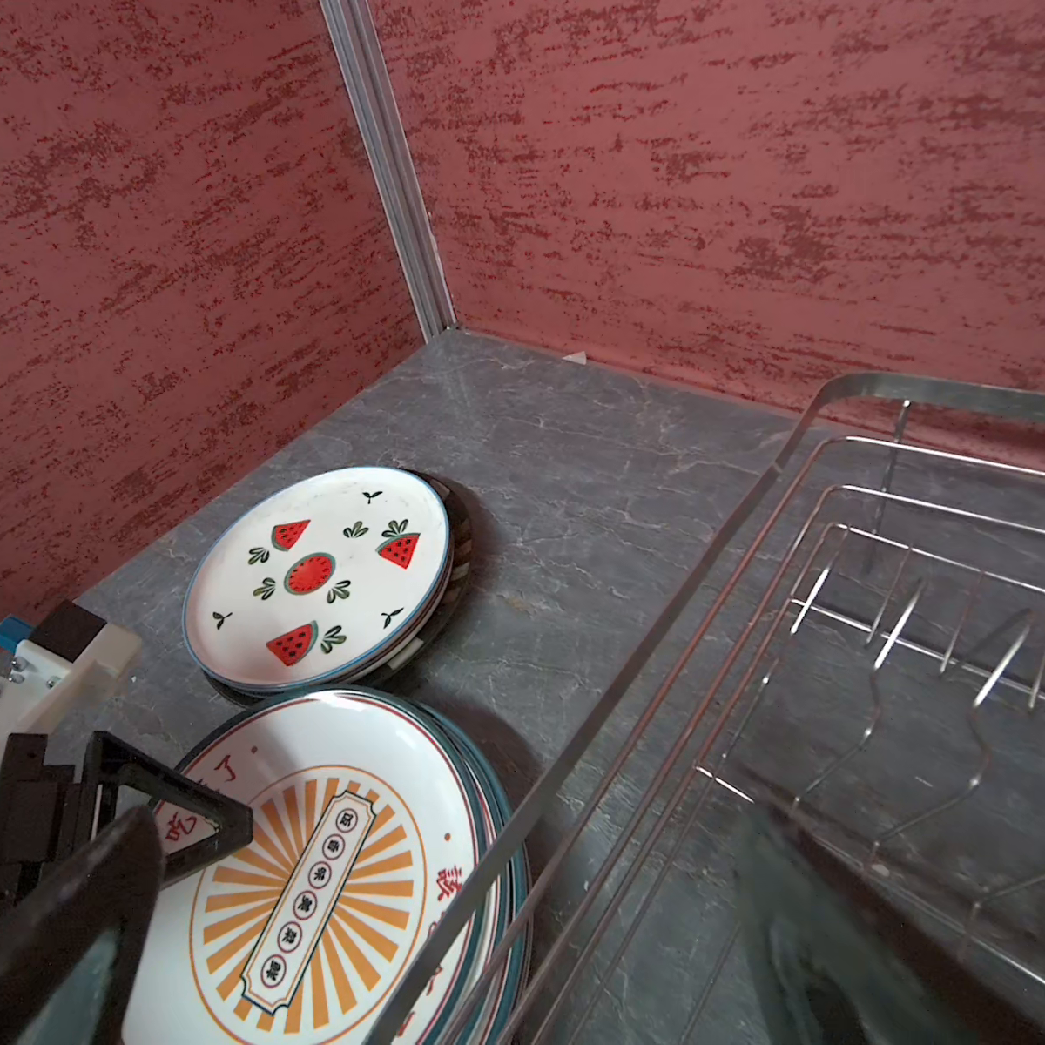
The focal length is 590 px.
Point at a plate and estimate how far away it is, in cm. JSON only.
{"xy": [318, 582], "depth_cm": 44.2}
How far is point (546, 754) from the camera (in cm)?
33.0
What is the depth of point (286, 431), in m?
0.725
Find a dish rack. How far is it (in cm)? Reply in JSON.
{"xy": [974, 665], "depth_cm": 29.6}
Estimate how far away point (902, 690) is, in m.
0.298
